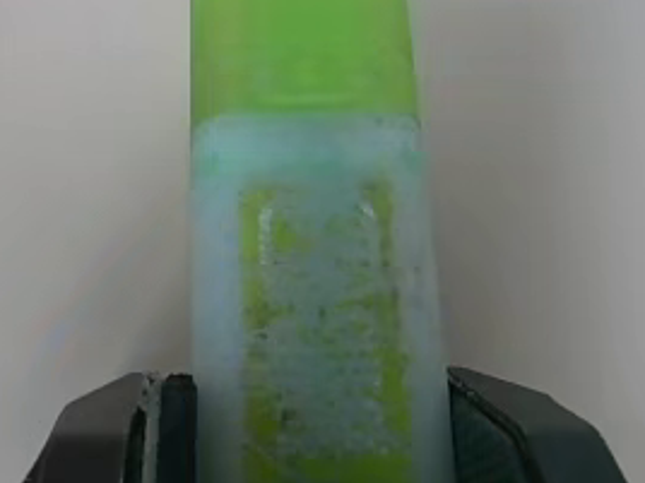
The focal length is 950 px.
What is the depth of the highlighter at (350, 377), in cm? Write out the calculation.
Actual size ≈ 2.2 cm
Endpoints: (199, 385), (447, 372)
Size in the image = √((447 − 199)² + (385 − 372)²) = 248 px
Depth = focal length × actual size / size in the image = 950 × 2.2 / 248 = 8.4 cm
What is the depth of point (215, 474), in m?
0.08
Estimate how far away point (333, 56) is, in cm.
9.3
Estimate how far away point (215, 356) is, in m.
0.09
